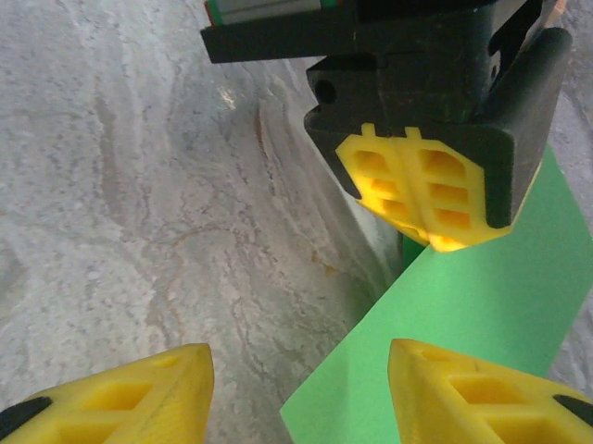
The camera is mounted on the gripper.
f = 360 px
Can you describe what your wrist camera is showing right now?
I see a grey, marbled surface with a flat green sheet lying on the right side. Above it is a black device with yellow ribbed tips, which looks like another gripper. Two yellow fingers, most likely my own, reach in from the bottom edge.

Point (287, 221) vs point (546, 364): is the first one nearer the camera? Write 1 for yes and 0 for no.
1

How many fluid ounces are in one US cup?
8 fluid ounces

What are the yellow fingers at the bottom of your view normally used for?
Gripping and holding objects

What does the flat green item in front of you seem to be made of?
It seems to be made of paper or thin card.

